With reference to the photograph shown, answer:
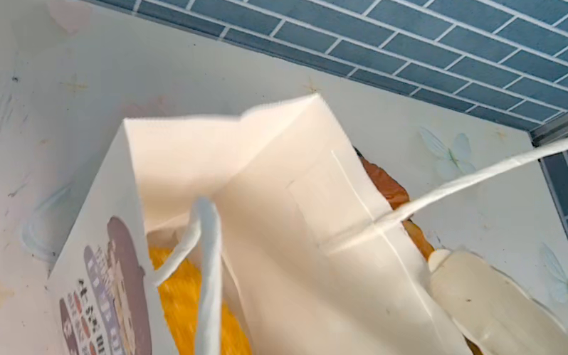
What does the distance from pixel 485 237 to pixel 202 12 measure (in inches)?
20.28

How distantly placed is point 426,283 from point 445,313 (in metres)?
0.01

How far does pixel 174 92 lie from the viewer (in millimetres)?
567

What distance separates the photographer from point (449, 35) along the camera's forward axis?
714 mm

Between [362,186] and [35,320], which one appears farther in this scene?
[35,320]

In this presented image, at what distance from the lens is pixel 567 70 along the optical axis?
817 mm

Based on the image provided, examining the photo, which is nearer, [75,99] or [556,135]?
[75,99]

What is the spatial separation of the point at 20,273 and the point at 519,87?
0.78 metres

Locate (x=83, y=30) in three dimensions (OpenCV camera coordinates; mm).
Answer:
(-239, -161, 527)

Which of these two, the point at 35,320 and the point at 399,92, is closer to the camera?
the point at 35,320

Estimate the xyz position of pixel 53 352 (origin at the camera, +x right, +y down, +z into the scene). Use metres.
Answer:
(-0.196, 0.139, 0.386)

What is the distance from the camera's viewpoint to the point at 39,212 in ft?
1.39

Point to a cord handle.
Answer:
[206,311]

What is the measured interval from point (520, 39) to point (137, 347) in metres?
0.71

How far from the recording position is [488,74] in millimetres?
801

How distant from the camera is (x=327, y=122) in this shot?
0.28m

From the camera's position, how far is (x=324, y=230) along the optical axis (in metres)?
0.27

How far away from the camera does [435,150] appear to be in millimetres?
792
